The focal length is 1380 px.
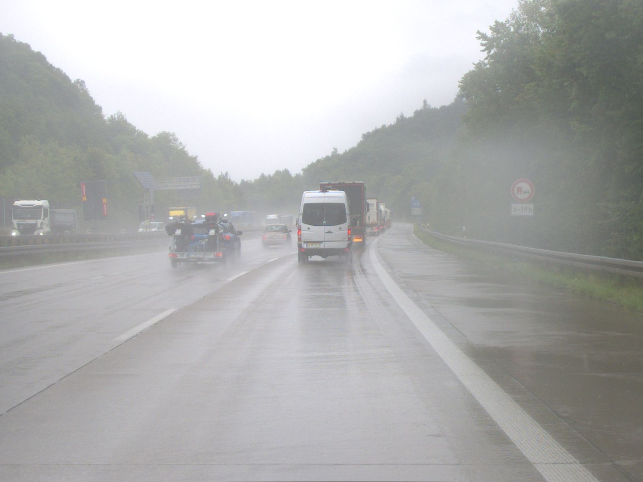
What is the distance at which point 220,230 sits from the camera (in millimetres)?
43375

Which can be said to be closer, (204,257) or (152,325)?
(152,325)

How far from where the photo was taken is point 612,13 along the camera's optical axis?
120 feet

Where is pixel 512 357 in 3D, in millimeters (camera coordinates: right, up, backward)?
(6161, -3726, -44241)

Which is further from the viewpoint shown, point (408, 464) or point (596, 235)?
point (596, 235)

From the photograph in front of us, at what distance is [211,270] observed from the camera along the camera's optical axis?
4334 centimetres

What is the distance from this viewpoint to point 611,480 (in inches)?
316

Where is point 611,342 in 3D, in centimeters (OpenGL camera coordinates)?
(925, -320, -4382)

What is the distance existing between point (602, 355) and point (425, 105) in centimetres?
972

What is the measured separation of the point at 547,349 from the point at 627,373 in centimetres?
260

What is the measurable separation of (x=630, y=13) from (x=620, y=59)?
3397 millimetres

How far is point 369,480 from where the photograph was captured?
8.03 m

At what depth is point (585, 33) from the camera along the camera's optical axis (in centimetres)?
4196

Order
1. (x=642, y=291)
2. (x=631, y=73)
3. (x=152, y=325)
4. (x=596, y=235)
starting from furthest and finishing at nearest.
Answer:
(x=596, y=235), (x=631, y=73), (x=642, y=291), (x=152, y=325)

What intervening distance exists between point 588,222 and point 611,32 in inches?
532

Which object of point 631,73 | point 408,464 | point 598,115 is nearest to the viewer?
point 408,464

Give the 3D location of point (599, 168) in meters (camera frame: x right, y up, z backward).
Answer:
(9.44, 2.44, -46.71)

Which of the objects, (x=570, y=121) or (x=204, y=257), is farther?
(x=570, y=121)

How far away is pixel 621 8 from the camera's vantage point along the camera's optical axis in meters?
36.4

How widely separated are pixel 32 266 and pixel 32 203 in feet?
6.70

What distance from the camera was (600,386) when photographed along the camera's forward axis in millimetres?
43675

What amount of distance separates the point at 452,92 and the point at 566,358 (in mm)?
9223

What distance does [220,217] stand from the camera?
4336cm
